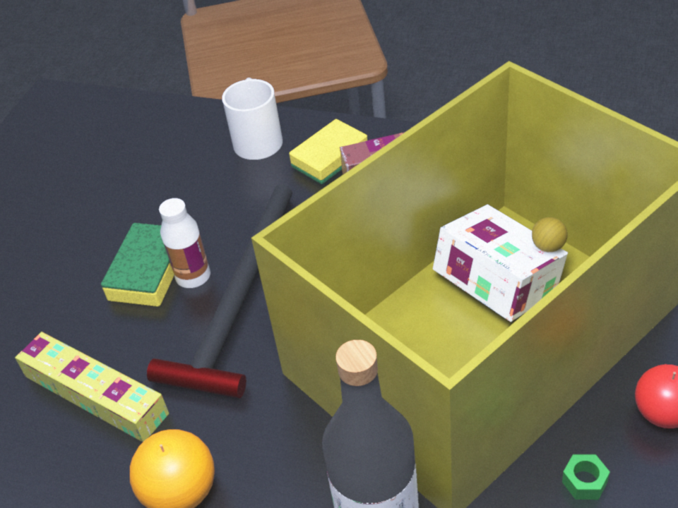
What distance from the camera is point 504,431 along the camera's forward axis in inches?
35.39

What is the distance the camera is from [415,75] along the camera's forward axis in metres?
2.824

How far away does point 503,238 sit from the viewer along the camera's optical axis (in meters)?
1.081

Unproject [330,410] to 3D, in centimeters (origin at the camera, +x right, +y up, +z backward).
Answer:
(-1.0, -16.9, -101.4)

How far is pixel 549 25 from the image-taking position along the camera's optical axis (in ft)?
9.640

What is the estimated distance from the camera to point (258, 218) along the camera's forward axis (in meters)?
1.249

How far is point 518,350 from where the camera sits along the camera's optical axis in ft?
2.701

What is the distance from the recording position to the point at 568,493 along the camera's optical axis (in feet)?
3.053

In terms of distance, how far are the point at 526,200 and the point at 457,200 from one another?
0.103 metres

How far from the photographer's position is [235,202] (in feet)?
4.184

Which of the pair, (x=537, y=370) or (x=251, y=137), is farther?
(x=251, y=137)

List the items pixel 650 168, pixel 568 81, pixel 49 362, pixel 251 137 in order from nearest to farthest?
pixel 650 168 < pixel 49 362 < pixel 251 137 < pixel 568 81

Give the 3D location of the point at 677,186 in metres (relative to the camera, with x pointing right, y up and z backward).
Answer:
(0.325, 0.065, -0.902)

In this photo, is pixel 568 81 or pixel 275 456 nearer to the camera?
pixel 275 456

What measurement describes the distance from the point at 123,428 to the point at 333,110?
1835 mm

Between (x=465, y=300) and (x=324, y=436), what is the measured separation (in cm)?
38.3

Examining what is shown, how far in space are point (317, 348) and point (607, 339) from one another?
301 mm

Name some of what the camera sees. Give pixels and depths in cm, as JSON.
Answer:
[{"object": "mug", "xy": [255, 123], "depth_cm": 129.0}, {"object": "bottle", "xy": [183, 245], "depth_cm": 112.0}]
